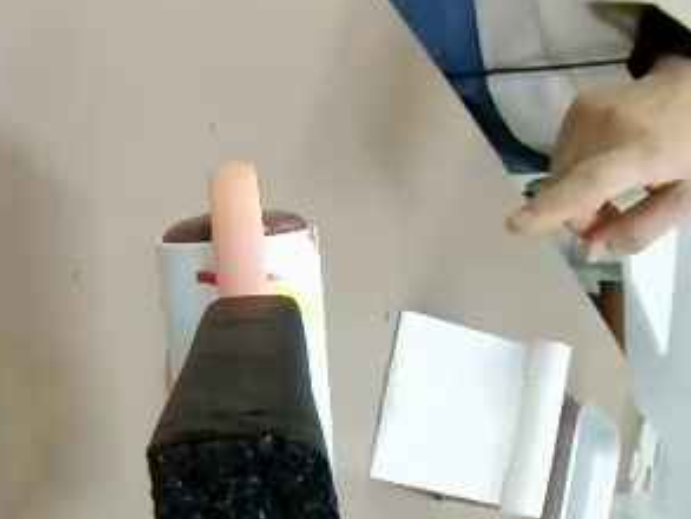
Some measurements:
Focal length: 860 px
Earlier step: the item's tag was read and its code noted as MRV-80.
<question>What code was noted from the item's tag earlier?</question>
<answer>The code noted from the tag was MRV-80.</answer>
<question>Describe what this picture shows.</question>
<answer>A black gripper with a pinkish tip is over a whitish object on a beige table, with a folded white item nearby and a person's hand at the upper right.</answer>
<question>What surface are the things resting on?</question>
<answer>A plain beige tabletop</answer>
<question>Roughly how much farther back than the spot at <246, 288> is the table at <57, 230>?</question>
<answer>12.1 cm</answer>
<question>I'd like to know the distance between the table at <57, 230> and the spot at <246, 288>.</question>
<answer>14.4 cm</answer>
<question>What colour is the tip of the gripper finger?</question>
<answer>The tip of the gripper finger is pinkish-orange.</answer>
